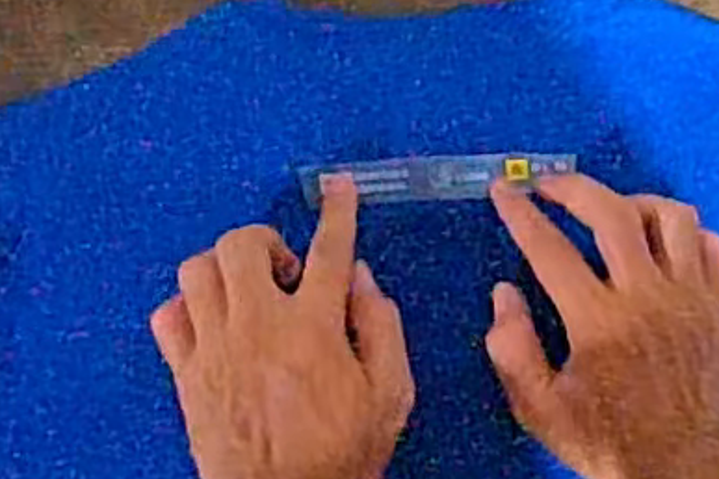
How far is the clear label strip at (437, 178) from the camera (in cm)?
54.2
